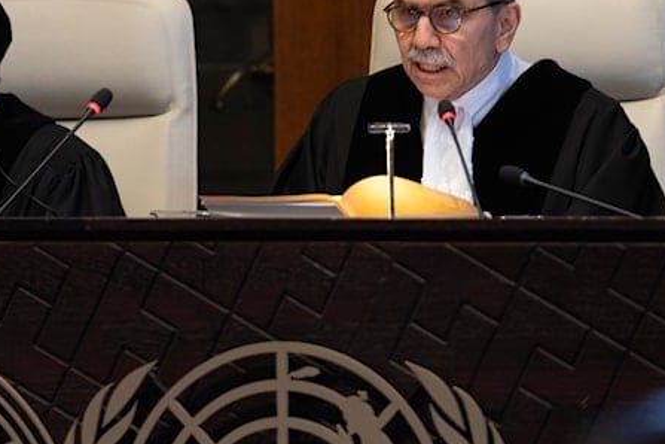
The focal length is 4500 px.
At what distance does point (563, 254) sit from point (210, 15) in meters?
7.37

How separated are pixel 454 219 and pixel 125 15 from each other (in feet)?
12.1

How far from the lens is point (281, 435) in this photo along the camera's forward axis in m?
4.83

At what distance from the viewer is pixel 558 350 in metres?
4.78

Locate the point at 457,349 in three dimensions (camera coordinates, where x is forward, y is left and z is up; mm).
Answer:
(4802, -133, -136)

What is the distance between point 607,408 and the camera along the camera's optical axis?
15.6 feet

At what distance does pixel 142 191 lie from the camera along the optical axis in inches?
338

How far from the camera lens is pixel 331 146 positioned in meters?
8.75

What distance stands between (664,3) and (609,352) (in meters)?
3.76

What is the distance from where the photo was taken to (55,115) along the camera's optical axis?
870 centimetres

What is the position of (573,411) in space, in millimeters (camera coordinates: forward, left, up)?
(4769, -256, -201)

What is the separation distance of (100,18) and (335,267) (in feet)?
12.2

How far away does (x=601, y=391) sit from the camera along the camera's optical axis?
4765 mm

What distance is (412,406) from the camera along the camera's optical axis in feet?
15.8

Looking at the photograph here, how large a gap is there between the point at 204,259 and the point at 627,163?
3328 millimetres

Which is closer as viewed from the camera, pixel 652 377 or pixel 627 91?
pixel 652 377

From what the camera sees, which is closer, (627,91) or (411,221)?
(411,221)

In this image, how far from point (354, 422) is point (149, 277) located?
1.07ft

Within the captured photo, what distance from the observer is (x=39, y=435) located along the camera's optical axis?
16.3ft

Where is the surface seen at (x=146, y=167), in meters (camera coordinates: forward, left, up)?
(8.57, 0.35, 0.10)
